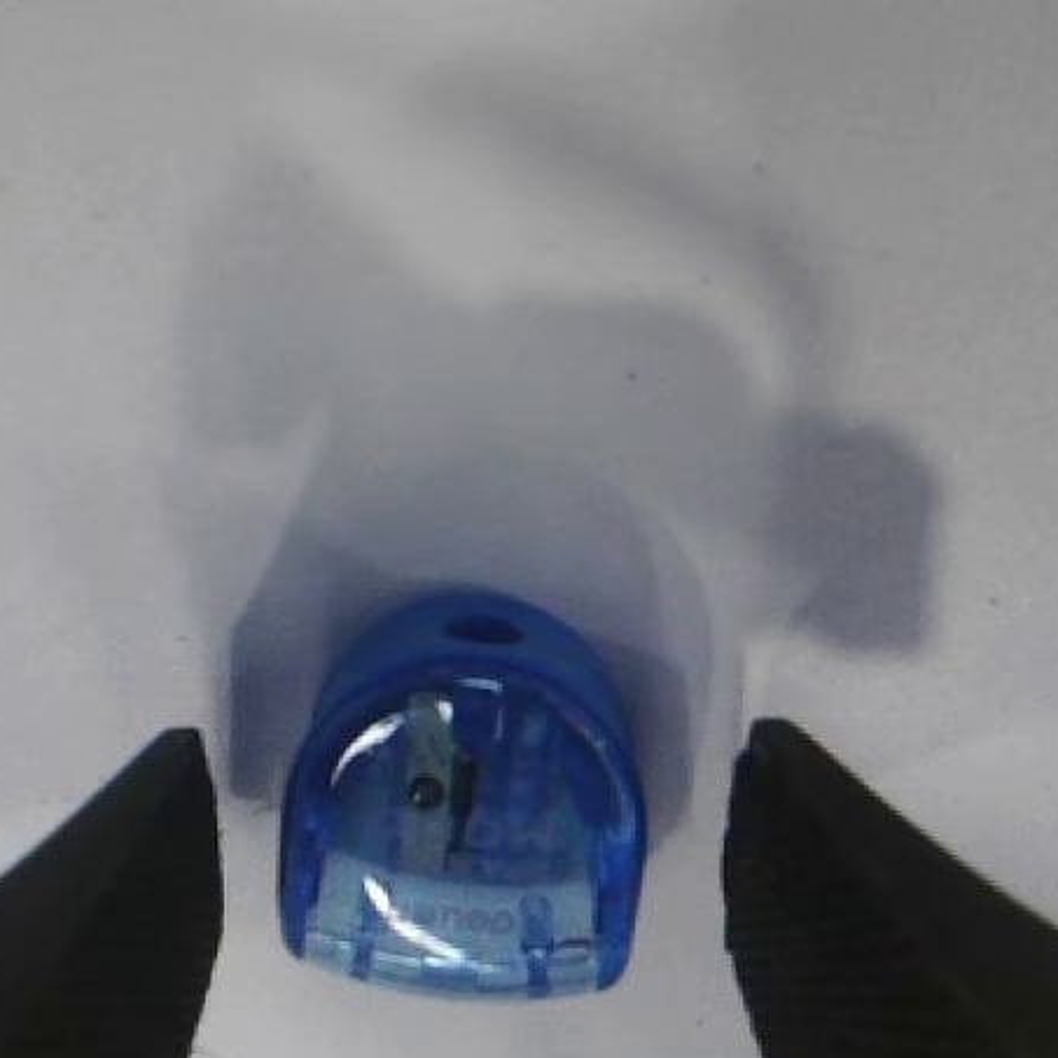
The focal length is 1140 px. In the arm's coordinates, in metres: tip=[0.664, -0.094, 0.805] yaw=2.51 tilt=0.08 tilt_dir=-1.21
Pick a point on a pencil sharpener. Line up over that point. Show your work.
Pencil sharpener: pixel (463, 795)
Going straight down, the gripper lands at: (465, 756)
Error right in the picture ~ 0.000 m
Error up in the picture ~ 0.001 m
Picture right, in the arm's axes = (cos(yaw), sin(yaw)) = (cos(2.51), sin(2.51)) = (-0.807, 0.590)
Picture up, in the arm's axes = (-sin(yaw), cos(yaw)) = (-0.590, -0.807)
Move = error right * picture right + error up * picture up = 0.000 * (-0.807, 0.590) + 0.001 * (-0.590, -0.807) = (-0.001, -0.001) m
New position = tip + move = (0.664, -0.094) + (-0.001, -0.001) = (0.663, -0.095) m
Length of the move = sqrt((-0.001)**2 + (-0.001)**2) = 0.001 m
Already lined up (within 0.02 m)? 0.001 < 0.02, so yes
